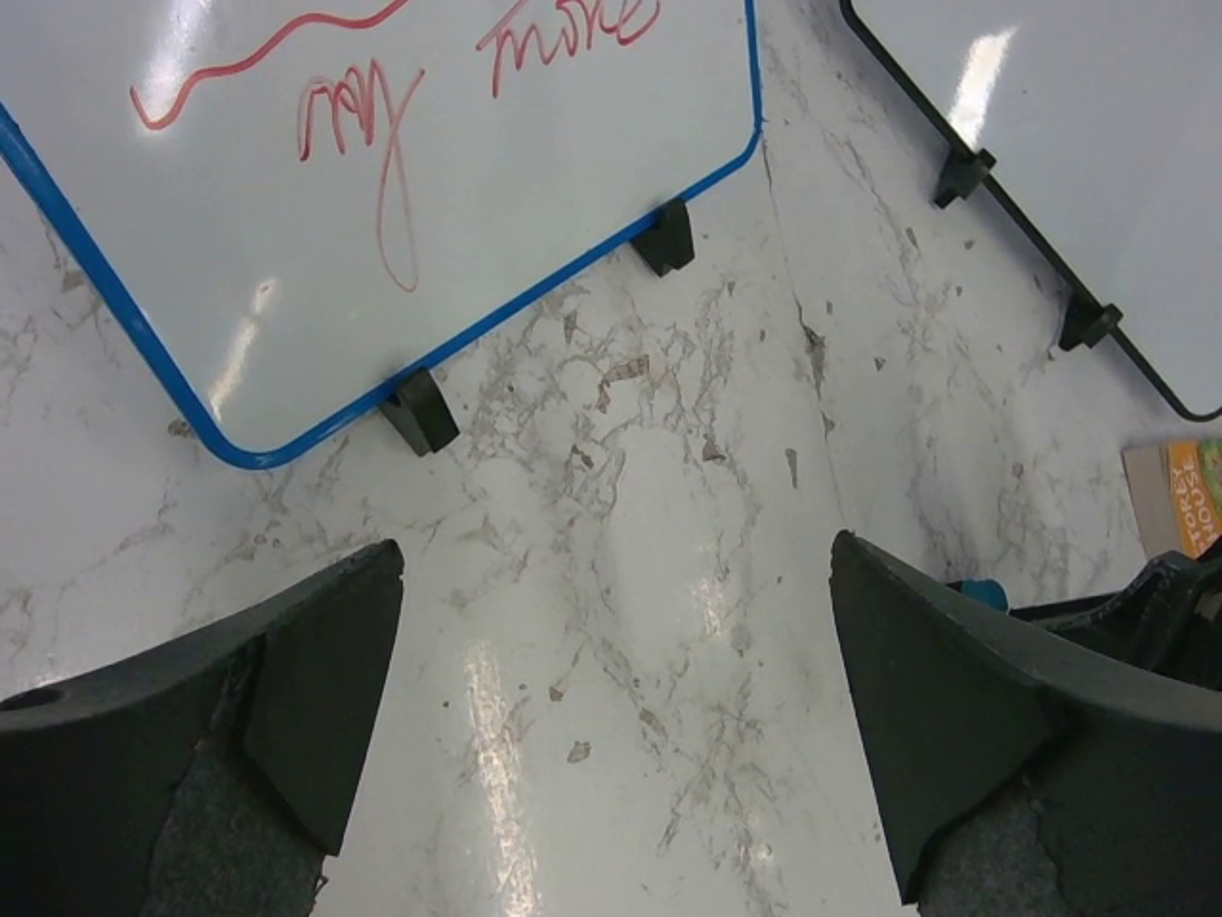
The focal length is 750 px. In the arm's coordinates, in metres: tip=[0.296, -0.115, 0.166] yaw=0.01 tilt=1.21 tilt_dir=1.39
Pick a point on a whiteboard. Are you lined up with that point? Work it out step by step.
Whiteboard: at (308, 195)
Going straight down, the gripper lands at: (430, 615)
Gap right in the image ≈ -0.063 m
Gap up in the image ≈ 0.118 m
Image right, in the arm's axes = (cos(yaw), sin(yaw)) = (cos(0.01), sin(0.01)) = (1.000, 0.010)
Image up, in the arm's axes = (-sin(yaw), cos(yaw)) = (-0.010, 1.000)
Move = gap right × image right + gap up × image up = -0.063 × (1.000, 0.010) + 0.118 × (-0.010, 1.000) = (-0.064, 0.117) m
New position = tip + move = (0.296, -0.115) + (-0.064, 0.117) = (0.232, 0.002) m
Distance to move = √((-0.064)² + 0.117²) = 0.133 m
Lined up (within 0.02 m)? 0.133 ≥ 0.02, so no
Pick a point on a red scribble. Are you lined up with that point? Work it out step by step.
Red scribble: at (638, 27)
Going straight down, the gripper lands at: (430, 615)
Gap right in the image ≈ 0.048 m
Gap up in the image ≈ 0.229 m
Image right, in the arm's axes = (cos(yaw), sin(yaw)) = (cos(0.01), sin(0.01)) = (1.000, 0.010)
Image up, in the arm's axes = (-sin(yaw), cos(yaw)) = (-0.010, 1.000)
Move = gap right × image right + gap up × image up = 0.048 × (1.000, 0.010) + 0.229 × (-0.010, 1.000) = (0.046, 0.229) m
New position = tip + move = (0.296, -0.115) + (0.046, 0.229) = (0.342, 0.114) m
Distance to move = √(0.046² + 0.229²) = 0.234 m
Lined up (within 0.02 m)? 0.234 ≥ 0.02, so no
